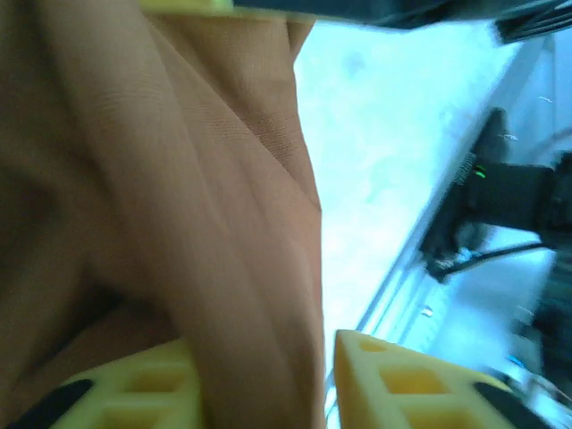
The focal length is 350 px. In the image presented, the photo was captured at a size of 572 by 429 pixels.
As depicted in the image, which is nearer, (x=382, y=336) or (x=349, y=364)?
(x=349, y=364)

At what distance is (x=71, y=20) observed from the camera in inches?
2.71

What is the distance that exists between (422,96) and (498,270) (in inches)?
15.09

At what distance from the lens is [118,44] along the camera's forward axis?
0.07 metres

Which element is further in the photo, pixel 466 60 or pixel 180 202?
pixel 466 60

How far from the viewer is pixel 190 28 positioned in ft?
0.35

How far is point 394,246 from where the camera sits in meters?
0.28

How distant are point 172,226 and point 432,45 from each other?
27.5cm

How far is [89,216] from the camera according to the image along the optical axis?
10.8cm

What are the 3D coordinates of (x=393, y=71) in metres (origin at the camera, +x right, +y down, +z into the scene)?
(0.077, -0.098, 0.236)

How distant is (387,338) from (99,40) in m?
0.31

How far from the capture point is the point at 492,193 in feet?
1.08

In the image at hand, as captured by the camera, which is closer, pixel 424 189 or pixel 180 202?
pixel 180 202

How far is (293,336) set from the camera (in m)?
0.08

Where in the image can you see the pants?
[179, 179]

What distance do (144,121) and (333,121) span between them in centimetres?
15.1

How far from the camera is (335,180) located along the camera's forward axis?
215mm

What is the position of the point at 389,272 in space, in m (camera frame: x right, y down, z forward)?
(0.089, 0.044, 0.286)
